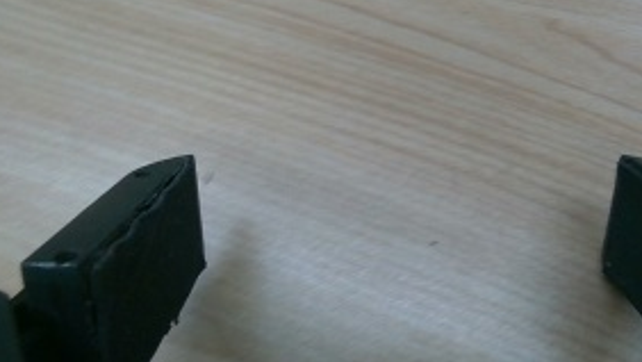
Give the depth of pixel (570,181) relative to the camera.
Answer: 4.1 inches
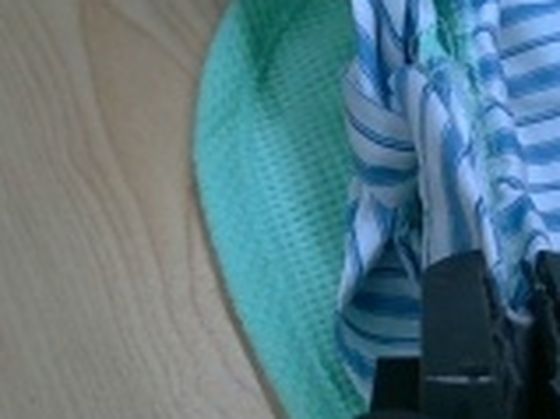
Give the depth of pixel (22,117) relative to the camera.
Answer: 7.1 inches
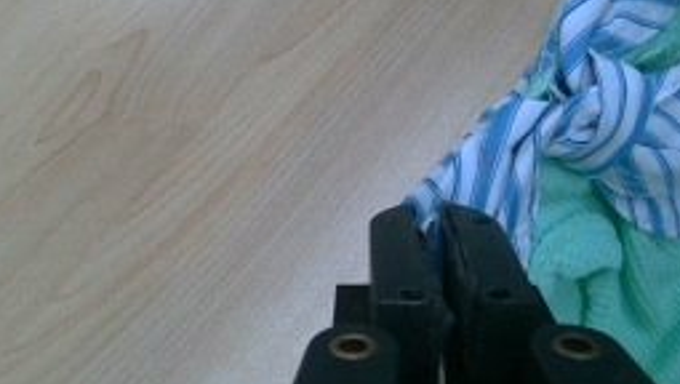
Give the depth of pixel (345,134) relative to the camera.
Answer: 8.6 inches
